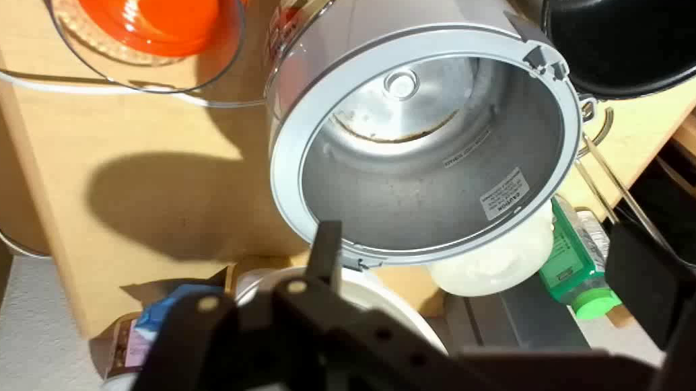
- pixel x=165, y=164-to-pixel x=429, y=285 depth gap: 269 mm.
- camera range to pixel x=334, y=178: 518 mm.
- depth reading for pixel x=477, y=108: 550 mm.
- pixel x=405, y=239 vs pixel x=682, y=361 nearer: Pixel x=682, y=361.
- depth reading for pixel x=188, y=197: 701 mm.
